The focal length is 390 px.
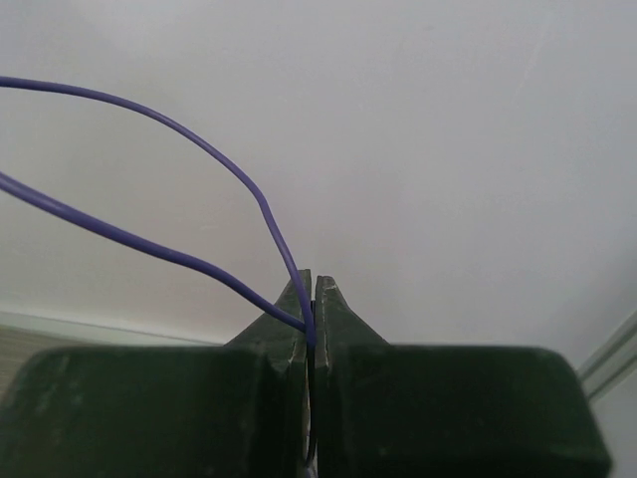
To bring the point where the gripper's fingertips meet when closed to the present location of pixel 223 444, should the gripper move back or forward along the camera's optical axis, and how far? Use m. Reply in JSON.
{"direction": "back", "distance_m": 0.115}

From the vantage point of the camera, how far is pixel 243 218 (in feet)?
1.38

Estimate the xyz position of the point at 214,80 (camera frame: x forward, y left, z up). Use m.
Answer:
(0.328, 0.089, 0.134)

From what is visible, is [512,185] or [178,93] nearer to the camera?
[178,93]

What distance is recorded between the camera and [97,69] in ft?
1.09

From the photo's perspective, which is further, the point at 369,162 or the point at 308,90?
the point at 369,162

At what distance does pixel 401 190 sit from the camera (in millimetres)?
378

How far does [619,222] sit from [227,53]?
0.40 meters

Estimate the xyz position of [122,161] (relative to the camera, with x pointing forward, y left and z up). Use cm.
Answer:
(39.1, 19.9, 7.7)

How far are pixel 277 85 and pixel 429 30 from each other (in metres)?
0.13

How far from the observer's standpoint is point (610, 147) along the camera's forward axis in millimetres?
329

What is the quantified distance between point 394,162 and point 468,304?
0.22 metres

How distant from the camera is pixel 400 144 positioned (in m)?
0.35

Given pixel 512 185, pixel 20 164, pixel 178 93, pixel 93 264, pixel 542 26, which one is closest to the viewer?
pixel 542 26

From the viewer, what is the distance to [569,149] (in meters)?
0.33

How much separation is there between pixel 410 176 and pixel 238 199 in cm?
17.6

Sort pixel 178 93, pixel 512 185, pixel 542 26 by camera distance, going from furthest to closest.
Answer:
pixel 512 185 > pixel 178 93 > pixel 542 26

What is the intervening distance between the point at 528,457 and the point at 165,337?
0.62 m

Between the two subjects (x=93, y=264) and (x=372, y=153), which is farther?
(x=93, y=264)

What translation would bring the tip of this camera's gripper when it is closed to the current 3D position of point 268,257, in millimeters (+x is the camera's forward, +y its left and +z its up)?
(306, 58, -4)

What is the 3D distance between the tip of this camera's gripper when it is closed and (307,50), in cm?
22.8

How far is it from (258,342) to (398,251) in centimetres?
36.0

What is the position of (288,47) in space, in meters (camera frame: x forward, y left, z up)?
(0.305, 0.025, 0.151)

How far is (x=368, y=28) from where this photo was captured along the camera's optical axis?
29.1 centimetres

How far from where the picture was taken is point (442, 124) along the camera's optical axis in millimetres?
332

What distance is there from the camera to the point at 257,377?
0.04m

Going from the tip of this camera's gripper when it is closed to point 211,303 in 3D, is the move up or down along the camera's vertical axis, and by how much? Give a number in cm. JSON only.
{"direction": "down", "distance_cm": 6.9}
